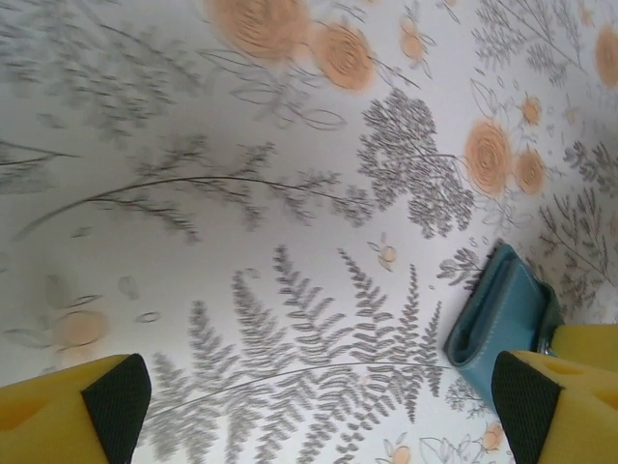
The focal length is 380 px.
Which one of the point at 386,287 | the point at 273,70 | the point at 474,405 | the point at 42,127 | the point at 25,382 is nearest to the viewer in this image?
the point at 25,382

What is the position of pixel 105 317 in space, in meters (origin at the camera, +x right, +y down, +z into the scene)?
(-0.066, 0.027, 0.119)

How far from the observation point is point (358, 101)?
6.62 inches

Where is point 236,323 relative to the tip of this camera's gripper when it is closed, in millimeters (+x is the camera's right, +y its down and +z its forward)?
(-30, 0, 47)

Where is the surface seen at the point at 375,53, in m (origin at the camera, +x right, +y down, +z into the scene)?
(0.029, -0.083, 0.173)

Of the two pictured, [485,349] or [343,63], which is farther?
[485,349]

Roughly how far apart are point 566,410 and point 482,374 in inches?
5.22

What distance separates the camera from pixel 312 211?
157 mm

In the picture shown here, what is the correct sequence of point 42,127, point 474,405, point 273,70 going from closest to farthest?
point 42,127, point 273,70, point 474,405

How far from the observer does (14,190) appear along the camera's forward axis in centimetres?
10.7

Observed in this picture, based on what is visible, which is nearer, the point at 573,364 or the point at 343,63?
the point at 573,364

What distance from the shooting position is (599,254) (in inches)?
11.10

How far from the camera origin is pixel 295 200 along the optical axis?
15.3 centimetres

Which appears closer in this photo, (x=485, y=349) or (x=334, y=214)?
(x=334, y=214)

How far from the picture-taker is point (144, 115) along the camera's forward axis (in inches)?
4.88

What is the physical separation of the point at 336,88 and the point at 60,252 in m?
0.121

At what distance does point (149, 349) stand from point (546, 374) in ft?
0.374

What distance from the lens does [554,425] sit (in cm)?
7.0

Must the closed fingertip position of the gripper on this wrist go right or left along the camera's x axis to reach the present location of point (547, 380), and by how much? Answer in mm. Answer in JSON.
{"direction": "right", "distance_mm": 44}

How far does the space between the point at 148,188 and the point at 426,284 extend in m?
0.136

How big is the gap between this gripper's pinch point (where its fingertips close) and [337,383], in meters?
0.077

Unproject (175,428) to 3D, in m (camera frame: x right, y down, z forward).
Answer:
(-0.048, 0.068, 0.130)

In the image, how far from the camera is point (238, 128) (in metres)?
0.140

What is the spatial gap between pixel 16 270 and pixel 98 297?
2.3cm

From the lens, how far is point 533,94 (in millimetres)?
237

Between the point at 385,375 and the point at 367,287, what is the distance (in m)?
0.044

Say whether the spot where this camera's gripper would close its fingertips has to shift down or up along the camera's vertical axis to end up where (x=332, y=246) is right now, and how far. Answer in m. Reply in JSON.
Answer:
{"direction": "up", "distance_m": 0.028}
